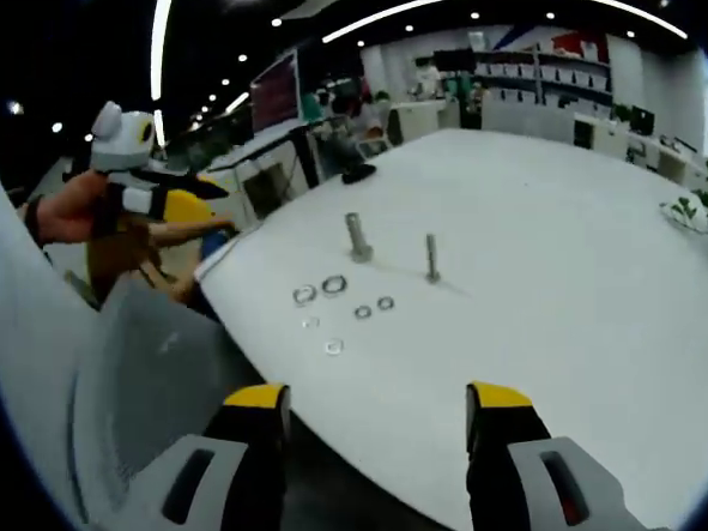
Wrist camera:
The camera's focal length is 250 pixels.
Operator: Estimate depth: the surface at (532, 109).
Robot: 71.2 cm.
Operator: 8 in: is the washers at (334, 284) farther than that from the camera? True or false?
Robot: True
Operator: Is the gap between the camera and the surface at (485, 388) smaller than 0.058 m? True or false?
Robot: False
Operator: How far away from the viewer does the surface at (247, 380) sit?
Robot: Estimated at 26.8 cm.
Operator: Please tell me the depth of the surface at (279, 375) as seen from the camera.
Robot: The camera is 24.3 cm from the surface at (279, 375).
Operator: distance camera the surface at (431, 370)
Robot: Around 20.8 cm.
